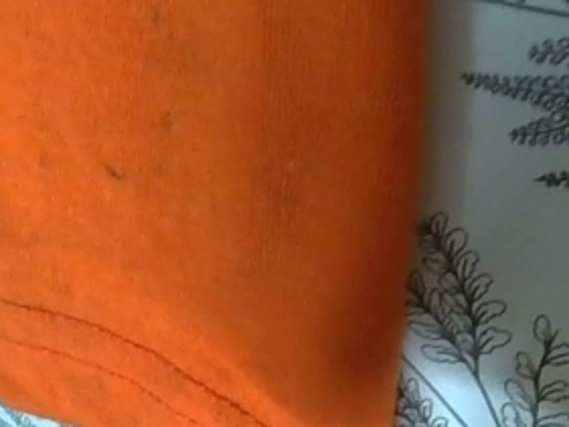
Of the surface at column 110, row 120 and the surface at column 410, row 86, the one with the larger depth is the surface at column 110, row 120.
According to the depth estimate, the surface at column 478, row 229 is 93 millimeters from the camera.
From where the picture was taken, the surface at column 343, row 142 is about 92 millimeters away.
